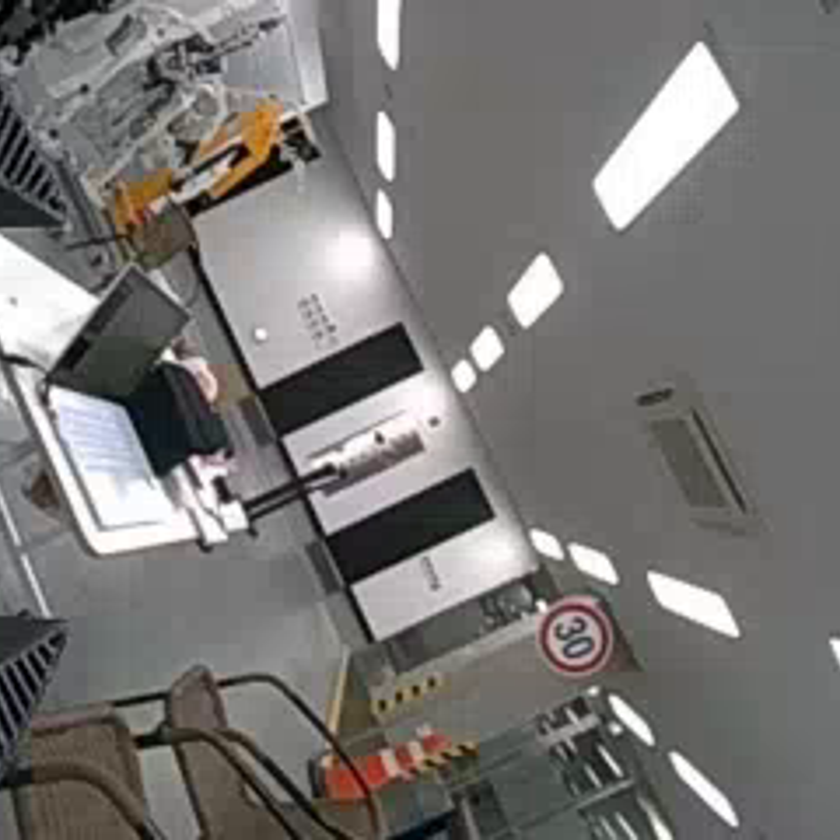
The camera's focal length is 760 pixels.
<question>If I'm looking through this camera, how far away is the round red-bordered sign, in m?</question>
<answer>Looks like 4.70 metres.</answer>
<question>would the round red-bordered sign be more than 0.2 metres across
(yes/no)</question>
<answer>Yes.</answer>
